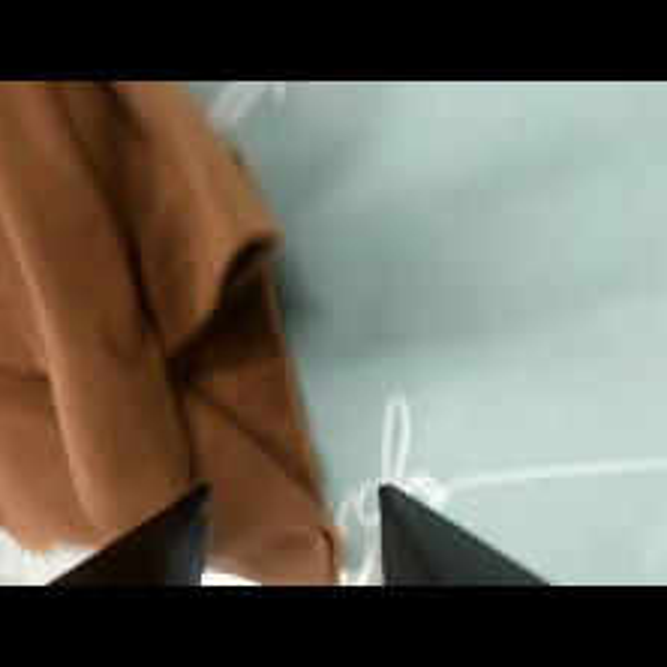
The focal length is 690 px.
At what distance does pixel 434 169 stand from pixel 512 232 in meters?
0.026

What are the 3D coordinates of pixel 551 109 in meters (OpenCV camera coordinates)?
(0.050, -0.052, 0.167)

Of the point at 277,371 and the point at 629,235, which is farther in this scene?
the point at 277,371

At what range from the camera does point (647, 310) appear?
0.171m

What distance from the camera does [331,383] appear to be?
0.214 metres

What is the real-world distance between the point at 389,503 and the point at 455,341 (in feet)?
0.159

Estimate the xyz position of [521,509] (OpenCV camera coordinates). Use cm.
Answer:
(5.4, 5.1, 20.0)

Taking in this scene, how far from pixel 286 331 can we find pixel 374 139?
0.064m

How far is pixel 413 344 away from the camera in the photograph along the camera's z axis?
19.9cm

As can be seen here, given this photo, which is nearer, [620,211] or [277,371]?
[620,211]

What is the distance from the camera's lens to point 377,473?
21.7 centimetres

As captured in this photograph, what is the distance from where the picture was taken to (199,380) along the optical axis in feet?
0.719

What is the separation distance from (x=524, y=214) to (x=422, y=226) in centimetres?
2.6

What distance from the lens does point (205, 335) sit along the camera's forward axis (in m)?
0.214

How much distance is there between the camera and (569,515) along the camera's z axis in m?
0.194

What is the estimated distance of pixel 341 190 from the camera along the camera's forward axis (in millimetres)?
194

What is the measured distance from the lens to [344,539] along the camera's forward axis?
0.231 m

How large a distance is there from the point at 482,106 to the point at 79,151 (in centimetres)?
11.4

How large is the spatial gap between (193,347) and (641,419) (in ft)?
0.421

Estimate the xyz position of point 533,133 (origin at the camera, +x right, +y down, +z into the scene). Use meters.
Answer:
(0.047, -0.047, 0.170)
